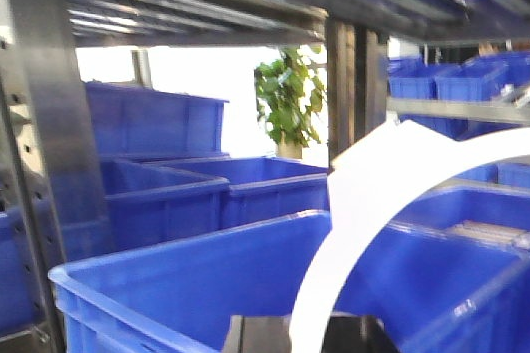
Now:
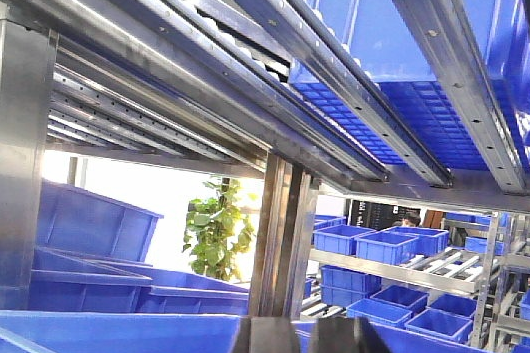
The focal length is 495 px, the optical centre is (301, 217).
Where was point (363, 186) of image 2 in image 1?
[440, 33]
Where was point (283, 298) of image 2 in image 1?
hidden
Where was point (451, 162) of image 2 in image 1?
out of view
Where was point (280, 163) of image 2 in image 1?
[339, 26]
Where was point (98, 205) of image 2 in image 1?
[163, 102]
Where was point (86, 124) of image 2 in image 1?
[129, 16]
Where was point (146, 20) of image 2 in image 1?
out of view
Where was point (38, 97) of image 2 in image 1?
[57, 24]
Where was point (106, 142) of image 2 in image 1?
[154, 30]
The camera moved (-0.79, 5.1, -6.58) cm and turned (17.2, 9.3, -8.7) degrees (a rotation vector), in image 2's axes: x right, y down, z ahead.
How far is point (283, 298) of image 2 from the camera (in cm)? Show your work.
Same point in image 1: hidden, so can't triangulate
Depth by eye ≈ 100.7 cm
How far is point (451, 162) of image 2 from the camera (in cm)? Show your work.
Same point in image 1: out of view, so can't triangulate
Depth by eye ≈ 93.5 cm
